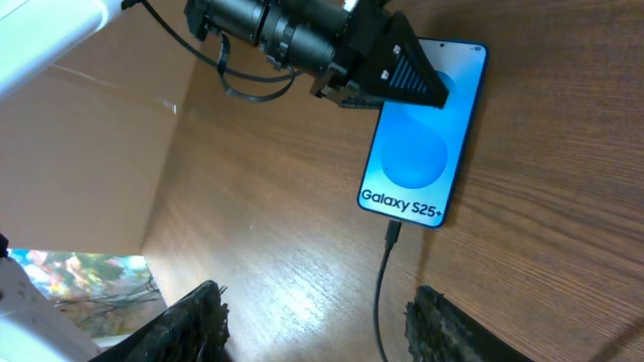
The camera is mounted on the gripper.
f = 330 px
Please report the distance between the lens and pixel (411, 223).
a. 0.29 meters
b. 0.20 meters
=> a. 0.29 meters
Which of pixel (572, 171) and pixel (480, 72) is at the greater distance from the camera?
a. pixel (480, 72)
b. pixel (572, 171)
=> a. pixel (480, 72)
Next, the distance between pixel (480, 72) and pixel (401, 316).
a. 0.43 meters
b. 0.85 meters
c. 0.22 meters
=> c. 0.22 meters
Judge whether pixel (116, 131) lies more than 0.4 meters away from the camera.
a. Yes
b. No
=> a. Yes
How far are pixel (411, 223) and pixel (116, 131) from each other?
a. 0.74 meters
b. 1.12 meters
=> a. 0.74 meters
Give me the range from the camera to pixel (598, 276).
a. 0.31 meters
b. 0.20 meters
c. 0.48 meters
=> b. 0.20 meters
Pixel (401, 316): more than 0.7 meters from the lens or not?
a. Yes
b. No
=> b. No
